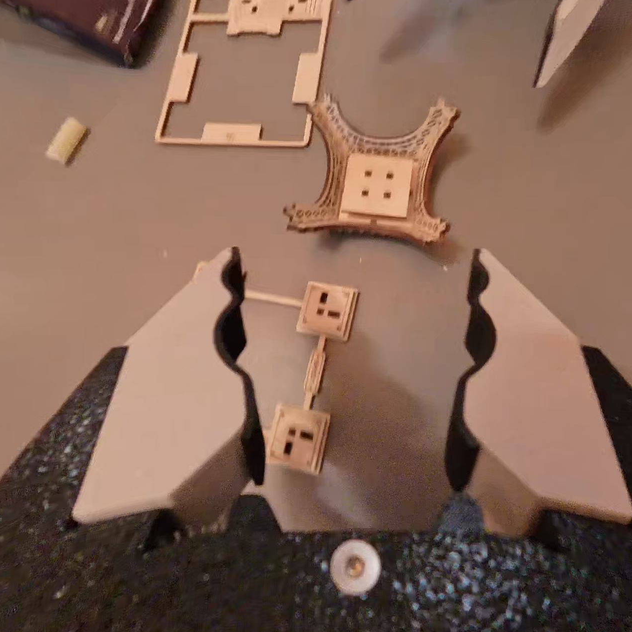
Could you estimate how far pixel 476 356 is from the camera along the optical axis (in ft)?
0.338

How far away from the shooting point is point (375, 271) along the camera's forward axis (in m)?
0.194

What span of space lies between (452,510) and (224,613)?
0.106 feet

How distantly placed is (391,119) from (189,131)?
0.117 m

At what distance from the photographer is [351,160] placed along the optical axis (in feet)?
0.644

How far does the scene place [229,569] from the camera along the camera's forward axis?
0.053m

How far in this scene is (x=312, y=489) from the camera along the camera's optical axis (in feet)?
0.593

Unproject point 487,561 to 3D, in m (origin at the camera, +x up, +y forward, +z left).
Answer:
(-0.031, 0.051, -0.022)

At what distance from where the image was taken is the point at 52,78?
0.865ft

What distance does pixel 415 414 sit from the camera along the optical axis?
0.177 metres

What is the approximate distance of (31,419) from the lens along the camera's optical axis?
0.707ft

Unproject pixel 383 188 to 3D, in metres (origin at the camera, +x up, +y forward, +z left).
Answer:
(0.063, 0.190, -0.034)

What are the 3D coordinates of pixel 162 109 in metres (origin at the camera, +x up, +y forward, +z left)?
(0.124, 0.242, 0.089)

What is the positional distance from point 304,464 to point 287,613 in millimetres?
134

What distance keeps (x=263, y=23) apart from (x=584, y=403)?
0.884 ft

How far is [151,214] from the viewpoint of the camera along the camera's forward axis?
22.8 centimetres
